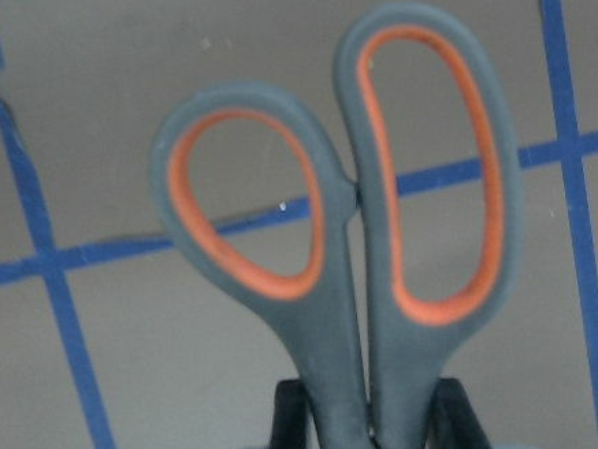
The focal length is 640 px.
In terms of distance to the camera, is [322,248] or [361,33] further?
[361,33]

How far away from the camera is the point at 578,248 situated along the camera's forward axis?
286 mm

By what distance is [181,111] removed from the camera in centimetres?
25.4

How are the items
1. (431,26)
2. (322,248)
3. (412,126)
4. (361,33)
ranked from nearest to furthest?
(322,248) < (361,33) < (431,26) < (412,126)

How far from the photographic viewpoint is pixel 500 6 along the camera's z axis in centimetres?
26.2

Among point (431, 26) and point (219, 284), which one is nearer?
point (219, 284)

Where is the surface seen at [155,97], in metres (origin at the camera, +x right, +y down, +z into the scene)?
(-0.060, -0.053, 0.267)

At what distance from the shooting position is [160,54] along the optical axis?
263 mm

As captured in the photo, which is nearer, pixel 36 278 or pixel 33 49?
pixel 33 49

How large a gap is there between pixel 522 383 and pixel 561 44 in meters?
0.156

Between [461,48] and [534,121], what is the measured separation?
0.158 feet

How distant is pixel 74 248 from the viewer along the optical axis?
280 mm

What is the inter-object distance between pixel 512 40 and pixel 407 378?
0.182m

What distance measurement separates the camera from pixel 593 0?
0.862 feet

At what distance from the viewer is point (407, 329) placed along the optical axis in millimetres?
137

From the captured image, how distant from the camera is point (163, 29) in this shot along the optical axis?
0.858 feet

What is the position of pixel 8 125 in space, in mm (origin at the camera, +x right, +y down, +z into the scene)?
(-121, -42, 268)

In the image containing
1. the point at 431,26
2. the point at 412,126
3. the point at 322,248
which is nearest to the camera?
the point at 322,248

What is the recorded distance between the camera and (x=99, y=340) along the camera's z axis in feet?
0.948

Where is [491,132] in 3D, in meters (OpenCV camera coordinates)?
(0.080, -0.038, 0.259)

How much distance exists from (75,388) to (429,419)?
0.199 metres

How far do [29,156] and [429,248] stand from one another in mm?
177

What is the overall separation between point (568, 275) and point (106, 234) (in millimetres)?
208
